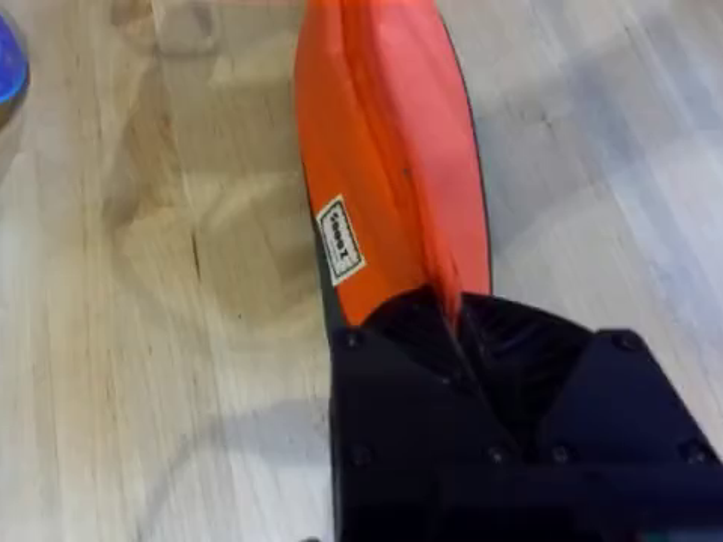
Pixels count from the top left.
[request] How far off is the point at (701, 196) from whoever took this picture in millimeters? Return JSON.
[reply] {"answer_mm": 300}
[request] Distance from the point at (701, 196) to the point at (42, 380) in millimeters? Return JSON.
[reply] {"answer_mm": 365}
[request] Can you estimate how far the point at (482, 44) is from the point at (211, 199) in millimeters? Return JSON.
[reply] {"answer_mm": 188}
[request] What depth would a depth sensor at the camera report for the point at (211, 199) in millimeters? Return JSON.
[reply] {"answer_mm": 318}
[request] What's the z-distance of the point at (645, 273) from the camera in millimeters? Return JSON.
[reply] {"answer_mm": 288}
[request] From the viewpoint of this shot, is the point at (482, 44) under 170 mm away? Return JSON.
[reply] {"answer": false}
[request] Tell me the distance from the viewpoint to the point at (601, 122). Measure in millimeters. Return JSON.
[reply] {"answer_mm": 317}
